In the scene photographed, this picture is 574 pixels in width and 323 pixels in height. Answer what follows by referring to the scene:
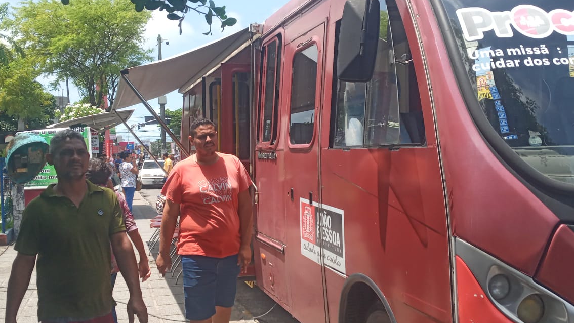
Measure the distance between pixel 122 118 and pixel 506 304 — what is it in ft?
27.4

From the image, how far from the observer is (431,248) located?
284cm

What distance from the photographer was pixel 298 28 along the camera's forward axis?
493 centimetres

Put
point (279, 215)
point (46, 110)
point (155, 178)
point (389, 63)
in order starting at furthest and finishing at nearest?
point (46, 110) > point (155, 178) > point (279, 215) > point (389, 63)

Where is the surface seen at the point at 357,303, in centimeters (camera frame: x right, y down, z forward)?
(45, 91, 385)

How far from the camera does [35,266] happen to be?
3520 millimetres

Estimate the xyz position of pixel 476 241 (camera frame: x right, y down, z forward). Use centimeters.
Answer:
(79, 33, 255)

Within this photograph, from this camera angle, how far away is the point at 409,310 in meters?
3.05

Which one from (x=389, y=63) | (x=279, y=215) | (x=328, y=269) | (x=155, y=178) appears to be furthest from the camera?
(x=155, y=178)

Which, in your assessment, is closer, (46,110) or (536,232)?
(536,232)

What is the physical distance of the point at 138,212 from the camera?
17.4m

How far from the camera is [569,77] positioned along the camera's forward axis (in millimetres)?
2913

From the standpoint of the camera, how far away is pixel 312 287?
446 centimetres

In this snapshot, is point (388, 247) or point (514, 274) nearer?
point (514, 274)

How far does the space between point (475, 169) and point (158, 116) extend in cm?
536

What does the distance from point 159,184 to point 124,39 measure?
7.71 metres

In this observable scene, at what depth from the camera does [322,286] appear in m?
4.24

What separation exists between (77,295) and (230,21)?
7.68 feet

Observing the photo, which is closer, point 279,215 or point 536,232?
point 536,232

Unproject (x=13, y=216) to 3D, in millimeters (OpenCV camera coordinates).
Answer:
(-5402, 1085, 11537)

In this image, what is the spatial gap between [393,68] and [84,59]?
96.6 feet

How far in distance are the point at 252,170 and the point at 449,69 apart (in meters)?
3.50

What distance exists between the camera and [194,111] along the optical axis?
380 inches
